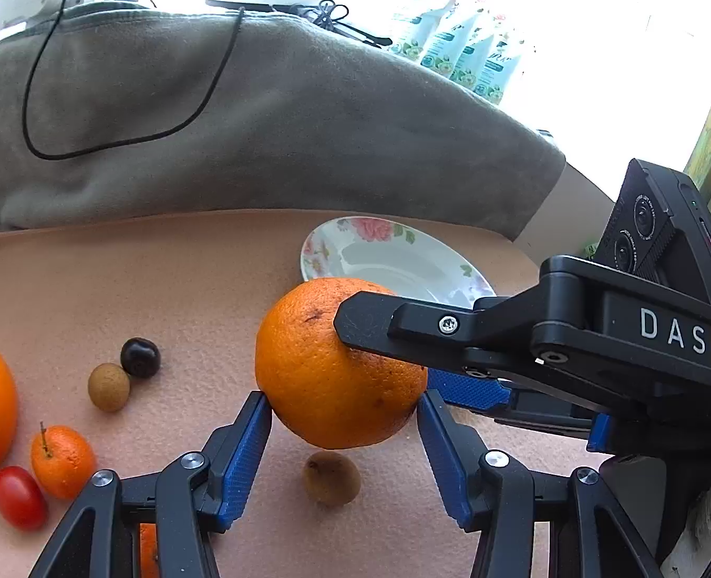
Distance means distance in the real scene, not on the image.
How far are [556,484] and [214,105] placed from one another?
0.292 meters

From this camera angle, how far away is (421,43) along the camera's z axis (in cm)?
38.2

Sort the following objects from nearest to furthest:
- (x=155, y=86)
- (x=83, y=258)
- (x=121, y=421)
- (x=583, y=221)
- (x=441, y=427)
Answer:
(x=441, y=427) → (x=121, y=421) → (x=155, y=86) → (x=83, y=258) → (x=583, y=221)

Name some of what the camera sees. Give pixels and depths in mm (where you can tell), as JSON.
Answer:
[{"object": "small brown fruit", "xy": [331, 478], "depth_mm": 132}, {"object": "dark cherry", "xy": [140, 357], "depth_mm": 146}, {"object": "cherry tomato", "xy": [19, 498]}, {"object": "grey blanket", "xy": [197, 127], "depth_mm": 206}, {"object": "brown longan", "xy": [110, 388], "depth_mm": 125}, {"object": "large orange", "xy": [338, 364], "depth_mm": 102}]

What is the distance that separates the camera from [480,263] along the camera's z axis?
389 millimetres

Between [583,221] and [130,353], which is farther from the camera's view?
[583,221]

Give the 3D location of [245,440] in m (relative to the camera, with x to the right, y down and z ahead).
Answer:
(-0.033, 0.045, 0.084)

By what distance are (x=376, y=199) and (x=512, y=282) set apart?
206 millimetres

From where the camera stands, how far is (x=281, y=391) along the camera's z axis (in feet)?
0.347

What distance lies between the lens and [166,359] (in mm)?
168

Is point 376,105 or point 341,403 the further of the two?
point 376,105

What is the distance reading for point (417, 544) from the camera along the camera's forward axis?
0.423ft

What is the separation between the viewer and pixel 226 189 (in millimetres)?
254

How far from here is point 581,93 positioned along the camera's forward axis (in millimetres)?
1215

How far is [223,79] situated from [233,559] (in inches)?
11.97

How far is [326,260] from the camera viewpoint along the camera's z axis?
0.261 metres

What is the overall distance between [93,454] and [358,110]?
0.311 m

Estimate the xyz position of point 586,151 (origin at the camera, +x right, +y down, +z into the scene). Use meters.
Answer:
(1.413, -0.874, 1.479)
